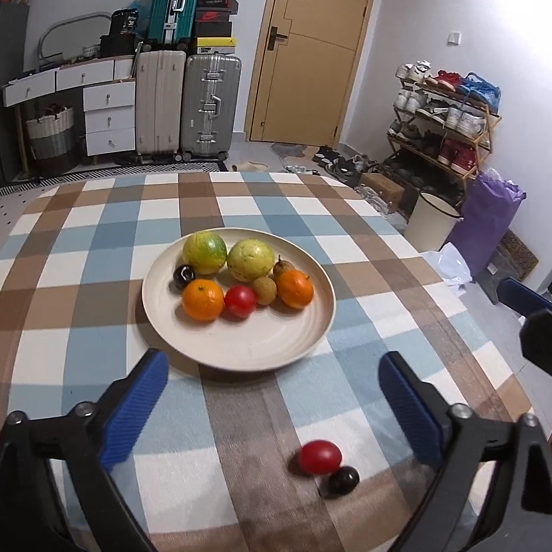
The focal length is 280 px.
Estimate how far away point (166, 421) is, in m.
0.19
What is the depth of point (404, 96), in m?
1.39
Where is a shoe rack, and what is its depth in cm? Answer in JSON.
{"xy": [484, 149], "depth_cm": 114.1}
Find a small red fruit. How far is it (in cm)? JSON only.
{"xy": [319, 456], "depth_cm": 16.9}
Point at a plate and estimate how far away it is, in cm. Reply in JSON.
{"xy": [276, 334], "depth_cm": 27.7}
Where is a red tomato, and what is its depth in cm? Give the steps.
Location: (239, 298)
Edge pixels: (240, 285), (240, 317)
Size in the image = 317 - 285 = 32 px
Actual size: about 3.1 cm
Depth = focal length * actual size / size in the image = 280 * 3.1 / 32 = 27.1 cm
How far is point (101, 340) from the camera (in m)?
0.23
